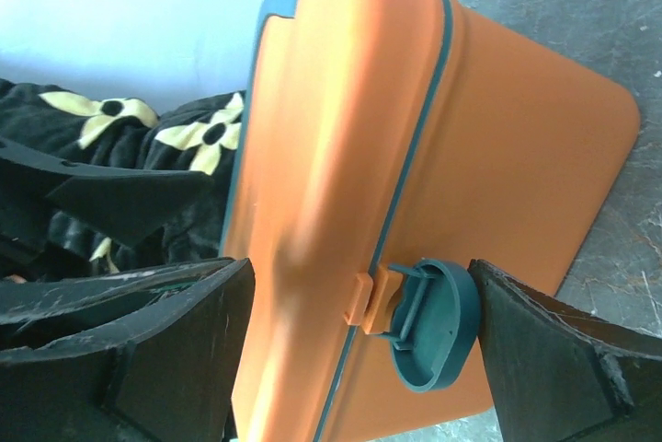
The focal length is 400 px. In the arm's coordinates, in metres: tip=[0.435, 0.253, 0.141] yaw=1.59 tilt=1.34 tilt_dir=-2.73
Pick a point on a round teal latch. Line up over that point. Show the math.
Round teal latch: pixel (435, 324)
Going straight down, the gripper lands at: (359, 267)
Error right in the picture ~ 0.015 m
Error up in the picture ~ -0.020 m
Picture right, in the arm's axes = (cos(yaw), sin(yaw)) = (cos(1.59), sin(1.59)) = (-0.019, 1.000)
Picture up, in the arm's axes = (-sin(yaw), cos(yaw)) = (-1.000, -0.019)
Move = error right * picture right + error up * picture up = 0.015 * (-0.019, 1.000) + (-0.020) * (-1.000, -0.019) = (0.020, 0.015) m
Goal = tip + move = (0.435, 0.253) + (0.020, 0.015) = (0.455, 0.268) m
Distance to move = sqrt(0.020**2 + 0.015**2) = 0.025 m
Lined up before moving (within 0.02 m)? 0.025 >= 0.02, so no
